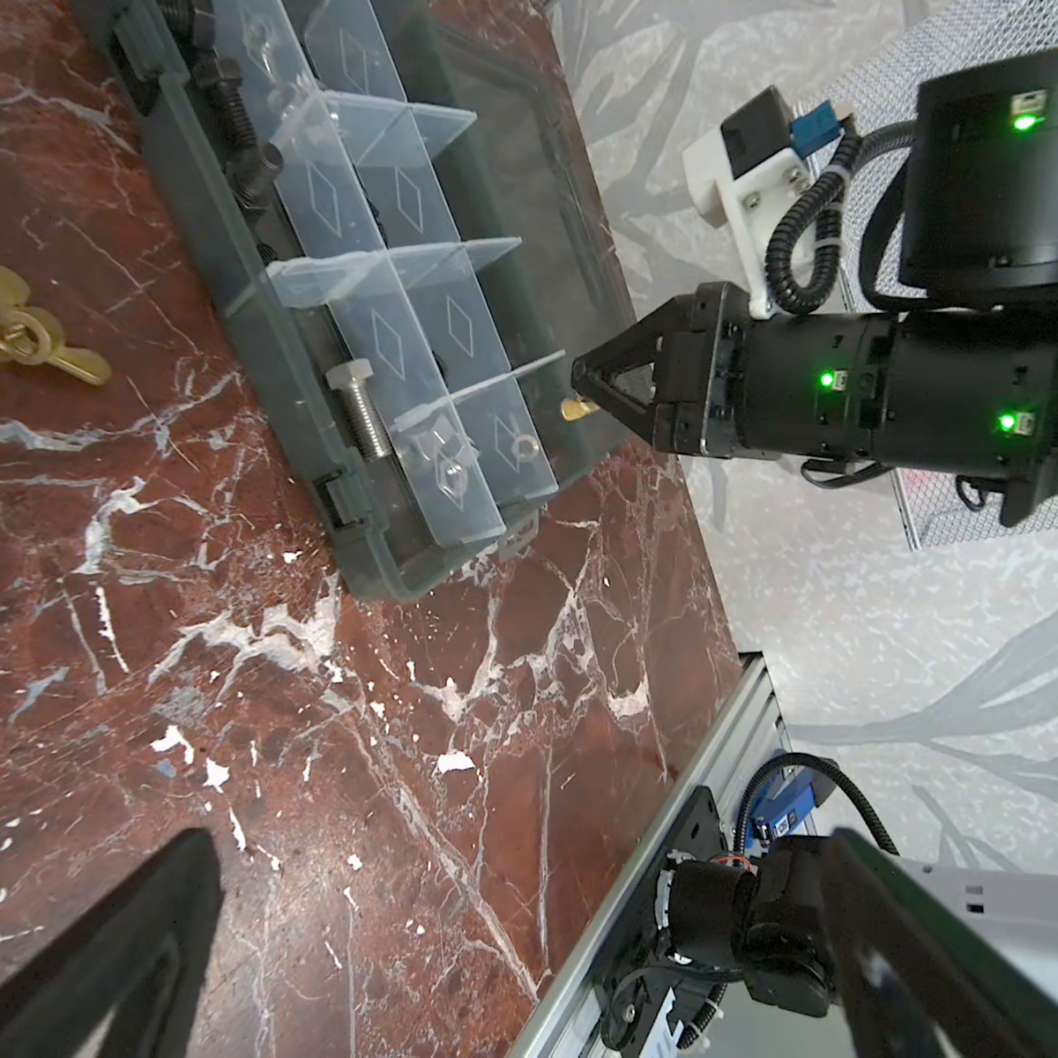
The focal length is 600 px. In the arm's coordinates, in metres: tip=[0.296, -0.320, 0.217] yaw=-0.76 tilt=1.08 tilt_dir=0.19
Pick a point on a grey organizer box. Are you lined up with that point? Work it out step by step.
Grey organizer box: at (391, 270)
Where the gripper would land if it went straight down: (115, 802)
Error right in the image: about 0.055 m
Error up in the image: about 0.226 m
Image right, in the arm's axes = (cos(yaw), sin(yaw)) = (cos(-0.76), sin(-0.76)) = (0.725, -0.689)
Image up, in the arm's axes = (-sin(yaw), cos(yaw)) = (0.689, 0.725)
Move = error right * image right + error up * image up = 0.055 * (0.725, -0.689) + 0.226 * (0.689, 0.725) = (0.196, 0.126) m
Target = tip + move = (0.296, -0.320) + (0.196, 0.126) = (0.492, -0.194) m
Distance to move = sqrt(0.196^2 + 0.126^2) = 0.233 m
Lined up (within 0.02 m)? 0.233 >= 0.02, so no
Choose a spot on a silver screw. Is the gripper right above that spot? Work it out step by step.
Silver screw: at (344, 376)
Where the gripper would land if it went straight down: (115, 802)
Error right in the image: about 0.057 m
Error up in the image: about 0.187 m
Image right, in the arm's axes = (cos(yaw), sin(yaw)) = (cos(-0.76), sin(-0.76)) = (0.725, -0.689)
Image up, in the arm's axes = (-sin(yaw), cos(yaw)) = (0.689, 0.725)
Move = error right * image right + error up * image up = 0.057 * (0.725, -0.689) + 0.187 * (0.689, 0.725) = (0.170, 0.096) m
Target = tip + move = (0.296, -0.320) + (0.170, 0.096) = (0.466, -0.224) m
Distance to move = sqrt(0.170^2 + 0.096^2) = 0.195 m
Lined up (within 0.02 m)? 0.195 >= 0.02, so no
